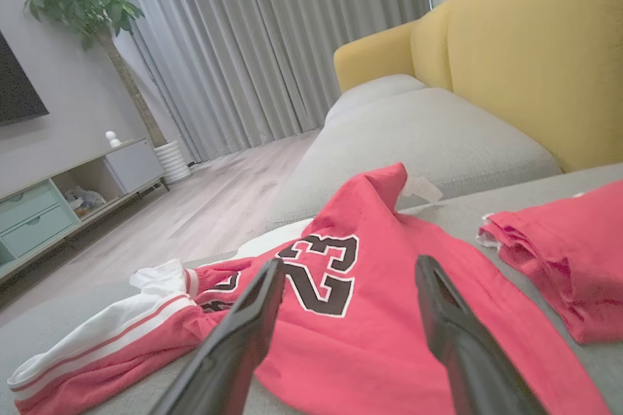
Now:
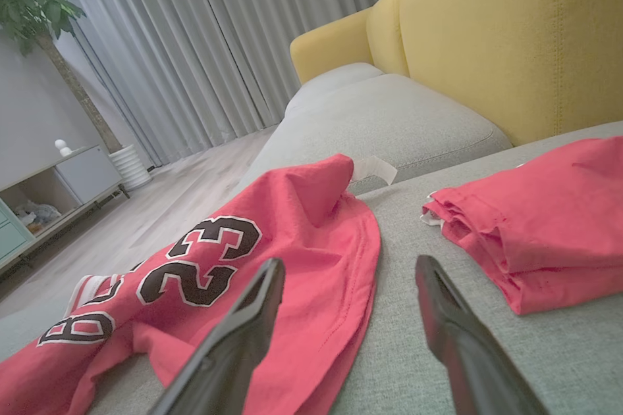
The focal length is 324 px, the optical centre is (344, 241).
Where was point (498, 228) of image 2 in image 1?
[567, 258]
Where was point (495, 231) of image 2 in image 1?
[564, 261]
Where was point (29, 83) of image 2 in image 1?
[88, 76]
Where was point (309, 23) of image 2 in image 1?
[354, 33]
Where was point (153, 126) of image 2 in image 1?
[197, 124]
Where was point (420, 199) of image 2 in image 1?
[472, 219]
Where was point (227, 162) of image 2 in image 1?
[264, 163]
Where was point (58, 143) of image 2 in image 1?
[108, 134]
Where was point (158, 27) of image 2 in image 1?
[209, 31]
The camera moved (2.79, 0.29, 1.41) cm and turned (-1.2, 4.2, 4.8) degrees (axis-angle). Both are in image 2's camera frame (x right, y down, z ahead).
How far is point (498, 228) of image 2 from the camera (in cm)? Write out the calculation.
In image 1: (567, 258)
Lens distortion: small
With the camera's turn undone = (567, 258) rotated by (1.2, -4.2, -4.8) degrees = (534, 234)
Parallax in x = 534 - 498 = 36 px
Pixels from centre = 534 - 344 = 190 px
Depth = (focal length * move right - pixels from centre * move ahead) / parallax = (324 * 2.79 - 190 * 1.41) / 36 = (903.96 - 267.9) / 36 = 636.06 / 36 = 17.7 cm
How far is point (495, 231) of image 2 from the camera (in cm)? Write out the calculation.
In image 1: (564, 261)
Lens distortion: small
With the camera's turn undone = (564, 261) rotated by (1.2, -4.2, -4.8) degrees = (531, 237)
Parallax in x = 531 - 495 = 36 px
Pixels from centre = 531 - 344 = 187 px
Depth = (focal length * move right - pixels from centre * move ahead) / parallax = (324 * 2.79 - 187 * 1.41) / 36 = (903.96 - 263.67) / 36 = 640.29 / 36 = 17.8 cm
